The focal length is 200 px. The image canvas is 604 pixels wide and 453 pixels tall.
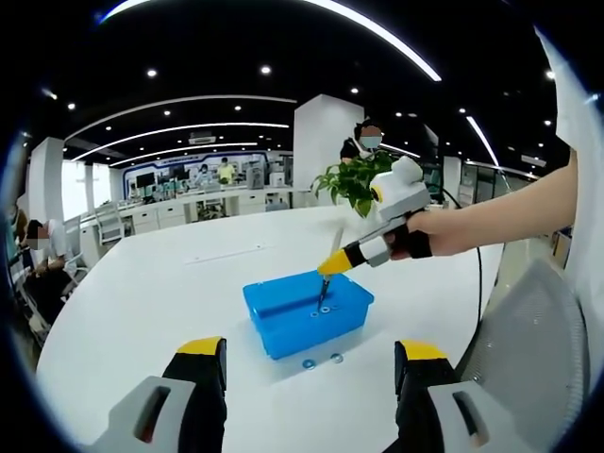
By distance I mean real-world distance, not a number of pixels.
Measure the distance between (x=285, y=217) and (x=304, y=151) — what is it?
253.1 cm

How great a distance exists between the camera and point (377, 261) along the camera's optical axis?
246mm

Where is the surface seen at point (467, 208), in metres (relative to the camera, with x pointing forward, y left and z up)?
(0.192, -0.191, 0.045)

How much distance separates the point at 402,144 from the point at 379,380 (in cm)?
503.9

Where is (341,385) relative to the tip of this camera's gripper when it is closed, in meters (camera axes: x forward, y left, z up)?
(0.073, -0.028, -0.105)

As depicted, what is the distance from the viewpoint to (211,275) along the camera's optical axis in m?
0.430

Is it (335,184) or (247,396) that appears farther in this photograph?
(335,184)

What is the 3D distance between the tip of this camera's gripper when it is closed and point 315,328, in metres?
0.129

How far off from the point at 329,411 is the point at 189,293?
1.136ft

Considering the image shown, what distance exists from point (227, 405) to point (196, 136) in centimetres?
565.8

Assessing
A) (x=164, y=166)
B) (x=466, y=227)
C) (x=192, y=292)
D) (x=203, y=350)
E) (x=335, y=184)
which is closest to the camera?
(x=203, y=350)

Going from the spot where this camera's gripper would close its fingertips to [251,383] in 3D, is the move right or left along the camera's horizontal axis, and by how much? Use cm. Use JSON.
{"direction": "left", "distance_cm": 7.8}

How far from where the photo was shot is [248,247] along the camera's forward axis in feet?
1.984

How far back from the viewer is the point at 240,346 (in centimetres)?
24.1

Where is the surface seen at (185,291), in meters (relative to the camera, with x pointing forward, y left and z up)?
(0.356, 0.277, -0.100)

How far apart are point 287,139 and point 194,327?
210.69 inches

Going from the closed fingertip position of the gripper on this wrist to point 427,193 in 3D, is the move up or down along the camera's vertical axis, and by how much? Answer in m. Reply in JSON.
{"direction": "up", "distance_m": 0.124}

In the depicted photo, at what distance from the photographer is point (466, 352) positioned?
200 millimetres

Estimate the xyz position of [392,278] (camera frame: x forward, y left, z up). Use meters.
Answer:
(0.428, -0.178, -0.079)

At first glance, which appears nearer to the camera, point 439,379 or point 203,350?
point 439,379

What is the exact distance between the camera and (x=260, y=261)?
510 millimetres

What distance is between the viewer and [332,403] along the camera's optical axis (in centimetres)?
16.5

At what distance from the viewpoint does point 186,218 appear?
7.276 feet

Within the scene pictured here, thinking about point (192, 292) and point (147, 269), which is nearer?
point (192, 292)

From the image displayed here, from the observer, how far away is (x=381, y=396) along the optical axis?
6.59 inches

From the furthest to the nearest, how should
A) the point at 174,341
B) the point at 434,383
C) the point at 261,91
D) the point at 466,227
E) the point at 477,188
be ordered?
the point at 477,188 → the point at 261,91 → the point at 174,341 → the point at 466,227 → the point at 434,383

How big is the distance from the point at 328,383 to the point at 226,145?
547.7cm
